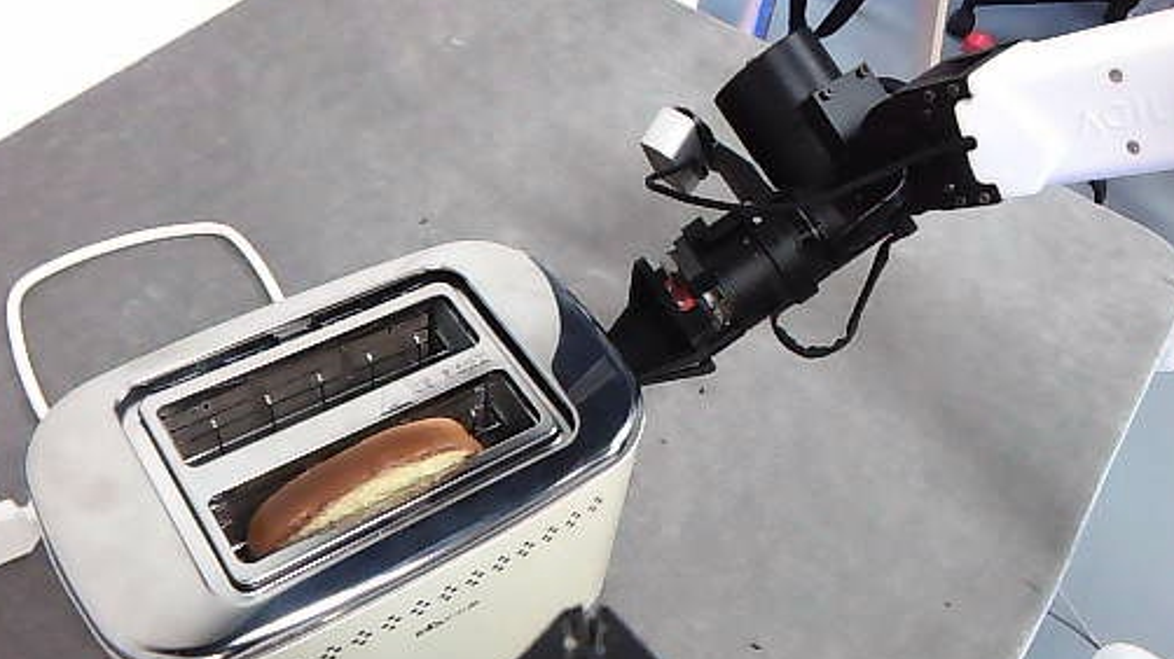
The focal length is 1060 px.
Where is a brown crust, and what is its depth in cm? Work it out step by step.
Location: (300, 498)
Edges: (249, 528), (461, 426)
Span in pixels = sqrt((461 - 249)^2 + (528 - 426)^2) = 235 px
Physical span: about 9.7 cm
Depth = focal length * physical span / span in pixels = 1060 * 9.7 / 235 = 43.8 cm
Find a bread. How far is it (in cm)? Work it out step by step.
Location: (394, 463)
Edges: (246, 539), (463, 430)
Span in pixels = sqrt((463 - 246)^2 + (539 - 430)^2) = 243 px
Physical span: about 9.8 cm
Depth = focal length * physical span / span in pixels = 1060 * 9.8 / 243 = 42.7 cm
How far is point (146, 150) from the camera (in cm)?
79.1
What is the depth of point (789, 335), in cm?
72.2
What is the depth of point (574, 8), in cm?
95.8
